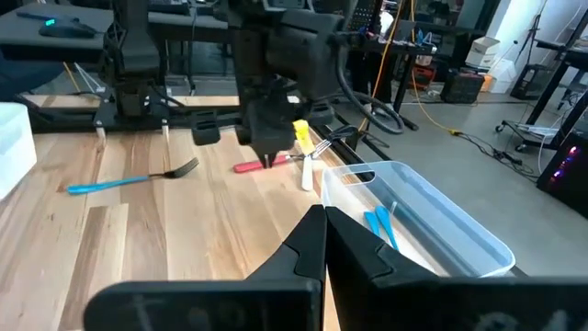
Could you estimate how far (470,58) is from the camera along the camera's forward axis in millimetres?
4991

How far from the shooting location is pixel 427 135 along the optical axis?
10.273 ft

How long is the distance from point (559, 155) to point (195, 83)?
3.476 metres

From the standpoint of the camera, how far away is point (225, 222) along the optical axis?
395 mm

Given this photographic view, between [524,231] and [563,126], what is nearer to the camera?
[524,231]

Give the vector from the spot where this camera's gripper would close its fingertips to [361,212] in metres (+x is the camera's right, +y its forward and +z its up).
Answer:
(0.083, 0.337, -0.053)

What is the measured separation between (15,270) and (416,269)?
0.393 m

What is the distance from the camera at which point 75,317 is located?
264 mm

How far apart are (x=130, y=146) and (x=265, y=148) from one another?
1.027ft

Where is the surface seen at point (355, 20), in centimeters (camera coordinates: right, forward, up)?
(42.4, 225.3, 110.0)

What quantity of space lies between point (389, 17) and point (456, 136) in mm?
1507

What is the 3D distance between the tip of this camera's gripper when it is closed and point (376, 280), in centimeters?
5.2

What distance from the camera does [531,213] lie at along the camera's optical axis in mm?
2138

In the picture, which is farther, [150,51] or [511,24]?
[511,24]

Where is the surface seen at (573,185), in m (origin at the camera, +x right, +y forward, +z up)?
(2.115, 2.270, -0.154)

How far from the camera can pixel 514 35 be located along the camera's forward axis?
4.694 meters

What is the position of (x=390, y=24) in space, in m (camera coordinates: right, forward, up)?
(0.796, 2.572, 1.226)

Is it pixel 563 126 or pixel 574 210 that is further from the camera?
pixel 563 126

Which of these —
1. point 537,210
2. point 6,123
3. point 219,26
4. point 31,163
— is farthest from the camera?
point 537,210

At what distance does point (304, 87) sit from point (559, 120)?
174.11 inches

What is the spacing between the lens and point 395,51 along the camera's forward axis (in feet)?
8.638

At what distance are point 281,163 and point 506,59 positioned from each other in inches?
229.20

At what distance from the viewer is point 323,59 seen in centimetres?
27.2

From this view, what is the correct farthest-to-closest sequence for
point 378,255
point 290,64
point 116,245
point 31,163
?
point 31,163, point 116,245, point 290,64, point 378,255

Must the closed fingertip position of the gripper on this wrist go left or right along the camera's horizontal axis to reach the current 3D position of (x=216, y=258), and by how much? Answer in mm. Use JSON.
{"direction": "left", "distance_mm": 106}

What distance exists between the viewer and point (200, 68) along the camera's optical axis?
3.537 m

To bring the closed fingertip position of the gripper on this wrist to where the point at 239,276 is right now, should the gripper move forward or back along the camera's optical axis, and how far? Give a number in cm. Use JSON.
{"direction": "forward", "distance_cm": 21.7}
